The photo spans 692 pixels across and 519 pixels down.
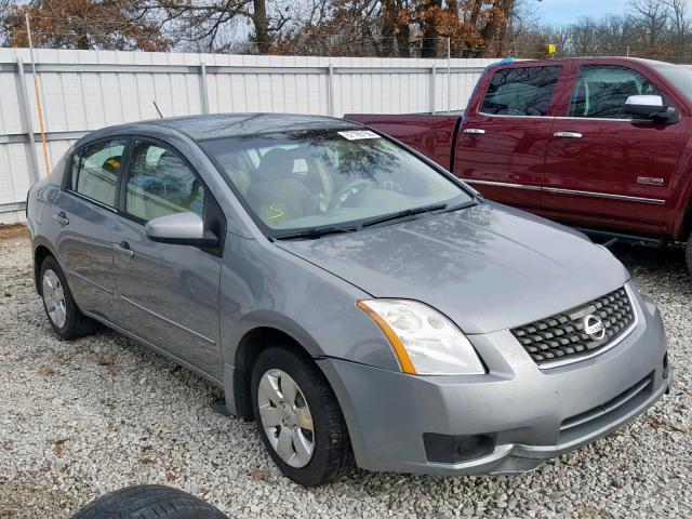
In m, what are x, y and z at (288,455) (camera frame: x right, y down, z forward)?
(-0.26, 0.87, 3.01)

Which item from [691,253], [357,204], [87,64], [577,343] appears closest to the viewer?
[577,343]

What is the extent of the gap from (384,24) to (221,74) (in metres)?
13.1

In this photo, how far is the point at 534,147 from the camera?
603 centimetres

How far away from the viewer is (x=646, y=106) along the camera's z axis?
5.21 m

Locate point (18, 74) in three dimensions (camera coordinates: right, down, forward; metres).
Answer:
(-4.31, -2.44, 8.96)

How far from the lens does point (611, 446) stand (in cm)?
324

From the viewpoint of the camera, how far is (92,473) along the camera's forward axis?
325 cm

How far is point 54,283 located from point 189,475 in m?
2.42

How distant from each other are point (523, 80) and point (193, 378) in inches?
163

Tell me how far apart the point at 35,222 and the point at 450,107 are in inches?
436

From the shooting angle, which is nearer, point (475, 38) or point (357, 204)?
point (357, 204)

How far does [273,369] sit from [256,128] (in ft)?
5.32

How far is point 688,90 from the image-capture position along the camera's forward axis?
17.9ft

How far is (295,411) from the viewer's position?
291cm

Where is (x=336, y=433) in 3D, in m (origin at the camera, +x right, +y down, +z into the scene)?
(-0.04, 0.70, 2.75)

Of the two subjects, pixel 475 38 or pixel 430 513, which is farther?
pixel 475 38

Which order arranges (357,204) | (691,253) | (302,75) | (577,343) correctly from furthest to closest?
(302,75)
(691,253)
(357,204)
(577,343)

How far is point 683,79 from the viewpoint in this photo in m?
5.61

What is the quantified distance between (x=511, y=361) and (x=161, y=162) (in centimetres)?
231

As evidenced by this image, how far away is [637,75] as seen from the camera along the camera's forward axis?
5.64 meters

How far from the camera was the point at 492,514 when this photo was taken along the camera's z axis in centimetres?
280

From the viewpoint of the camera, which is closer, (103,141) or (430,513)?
(430,513)
